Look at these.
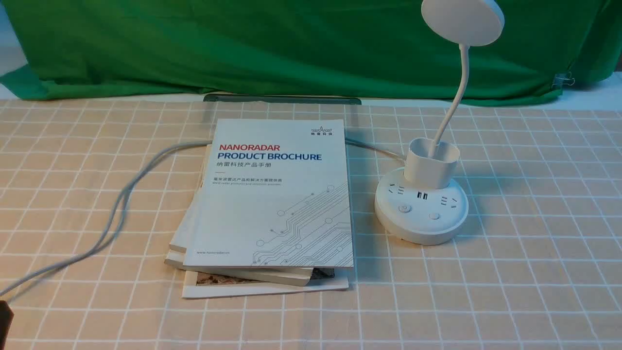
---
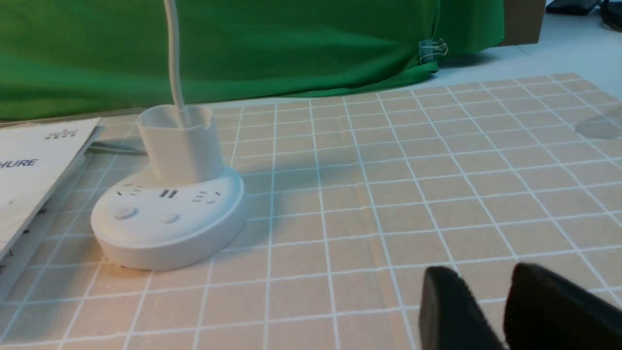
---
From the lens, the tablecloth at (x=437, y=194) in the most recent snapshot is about 41.7 centimeters away.
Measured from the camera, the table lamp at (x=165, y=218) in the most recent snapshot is 36.3 centimeters away.
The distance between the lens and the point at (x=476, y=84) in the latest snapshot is 60.8 centimeters.
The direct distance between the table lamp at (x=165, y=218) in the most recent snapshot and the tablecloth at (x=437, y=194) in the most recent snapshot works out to 24.4 centimeters.
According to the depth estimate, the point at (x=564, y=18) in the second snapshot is 81.7 centimeters from the camera.
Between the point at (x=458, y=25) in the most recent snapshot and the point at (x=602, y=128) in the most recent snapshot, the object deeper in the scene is the point at (x=458, y=25) in the most recent snapshot.
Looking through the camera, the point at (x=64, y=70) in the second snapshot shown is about 57.6 centimeters away.
